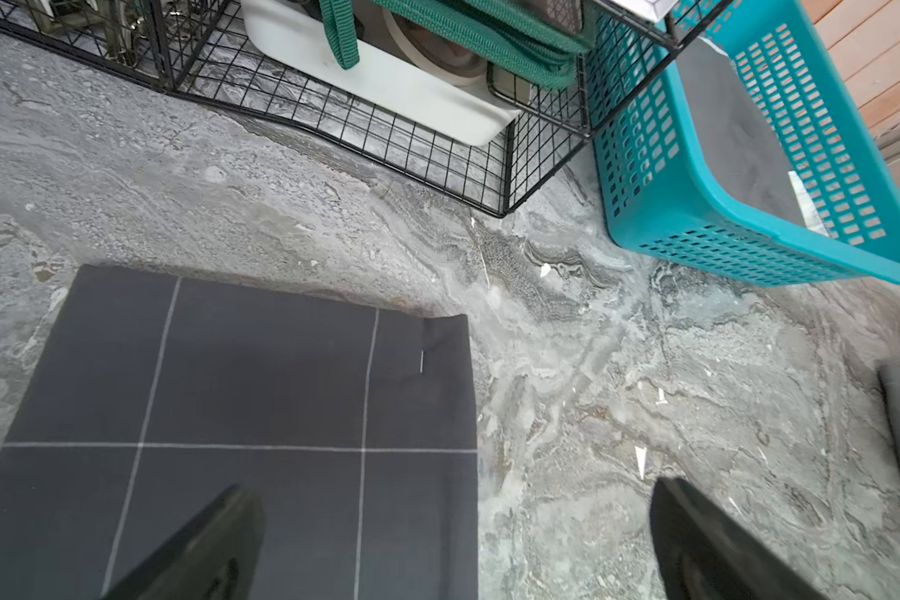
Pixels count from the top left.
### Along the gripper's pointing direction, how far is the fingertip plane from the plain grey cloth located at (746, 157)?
~32.0 centimetres.

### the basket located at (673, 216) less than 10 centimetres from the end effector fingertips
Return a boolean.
False

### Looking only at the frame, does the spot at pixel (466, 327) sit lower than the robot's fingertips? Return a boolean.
False.

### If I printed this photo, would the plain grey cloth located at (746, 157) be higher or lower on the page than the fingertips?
Higher.

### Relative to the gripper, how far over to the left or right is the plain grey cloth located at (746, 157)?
Right by 26.9 centimetres.

